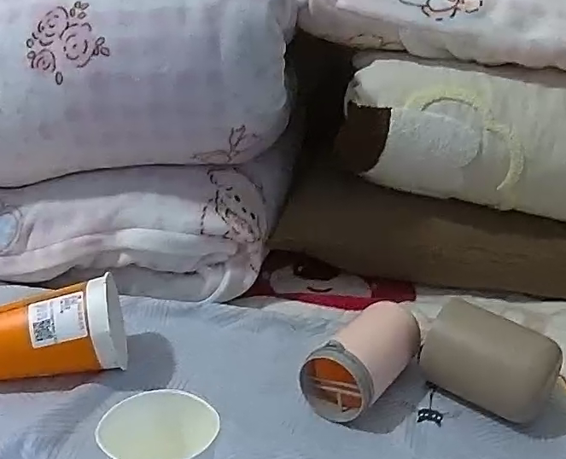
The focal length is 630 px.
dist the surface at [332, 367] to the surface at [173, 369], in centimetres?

Looks like 14.6 cm.

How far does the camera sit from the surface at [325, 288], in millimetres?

Somewhere near 713 mm.

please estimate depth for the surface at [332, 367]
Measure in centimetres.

Roughly 47.3 cm from the viewpoint.

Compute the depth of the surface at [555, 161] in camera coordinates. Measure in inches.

Roughly 24.5 in from the viewpoint.

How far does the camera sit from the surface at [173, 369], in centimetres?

The surface at [173, 369] sits about 53.3 cm away.

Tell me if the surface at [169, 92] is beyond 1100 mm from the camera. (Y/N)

N

